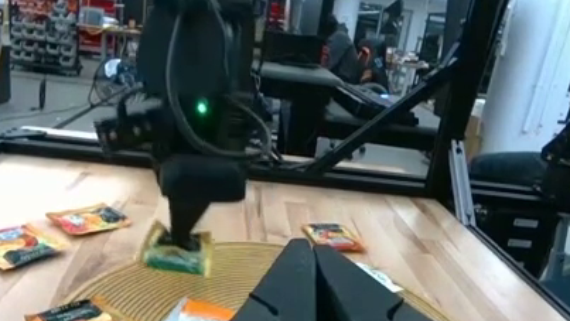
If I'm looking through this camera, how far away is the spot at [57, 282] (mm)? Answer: Roughly 414 millimeters from the viewpoint.
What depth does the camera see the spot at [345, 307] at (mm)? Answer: I'd say 74 millimeters.
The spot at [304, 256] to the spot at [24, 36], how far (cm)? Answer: About 479.2 centimeters.
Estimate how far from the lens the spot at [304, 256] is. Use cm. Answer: 9.5 centimeters, roughly.
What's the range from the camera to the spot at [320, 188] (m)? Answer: I'd say 0.783 meters.
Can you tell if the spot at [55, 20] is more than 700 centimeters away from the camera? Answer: No.
